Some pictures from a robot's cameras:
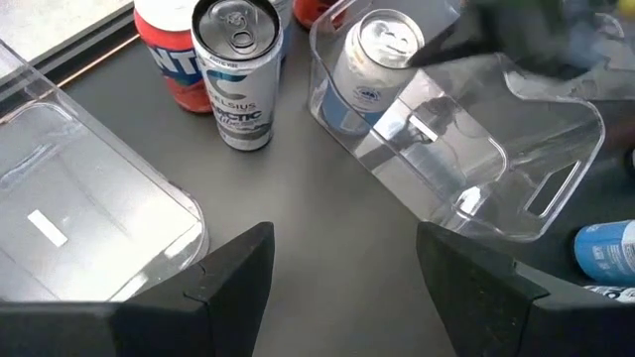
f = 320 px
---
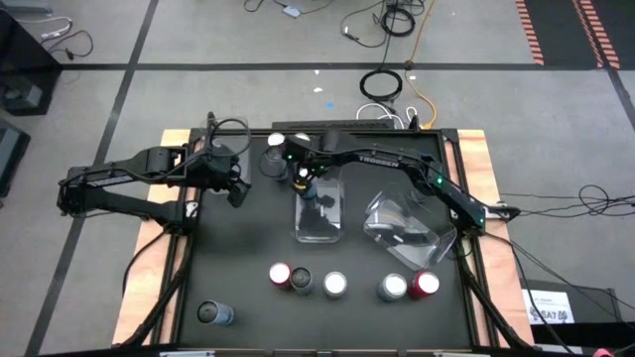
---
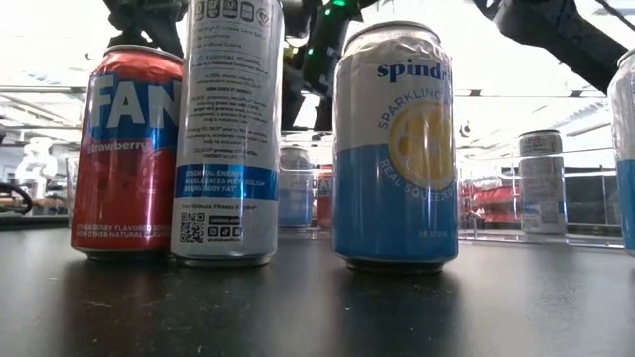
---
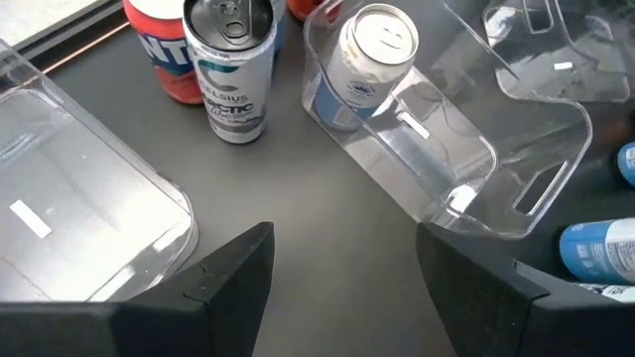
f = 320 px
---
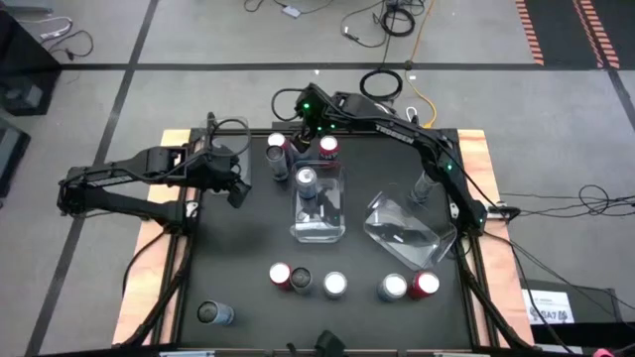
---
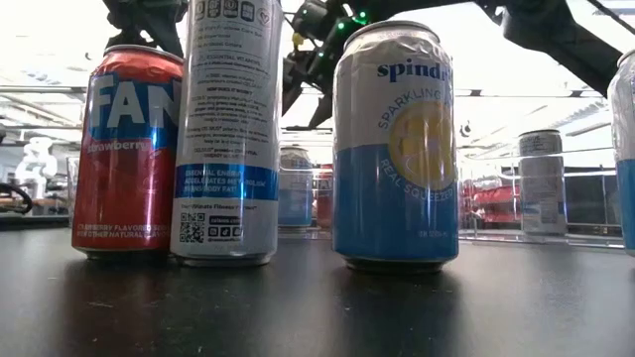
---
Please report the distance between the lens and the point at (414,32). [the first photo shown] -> 26.0 cm.
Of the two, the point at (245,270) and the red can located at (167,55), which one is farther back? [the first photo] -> The red can located at (167,55).
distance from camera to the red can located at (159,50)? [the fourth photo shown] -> 24.7 cm.
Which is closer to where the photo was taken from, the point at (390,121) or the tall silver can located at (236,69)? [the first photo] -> The tall silver can located at (236,69).
